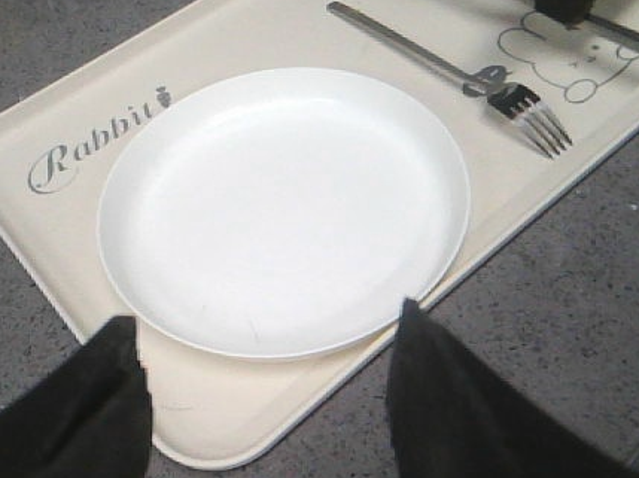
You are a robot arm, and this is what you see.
Q: Is a rightward sweep from the image centre the one that risks meeting the tray at (33, 166)? Return JSON.
A: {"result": "no"}
Q: To get the fork at (514, 100) more centred, should the arm rotate the camera a bit right? Return JSON.
A: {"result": "yes"}
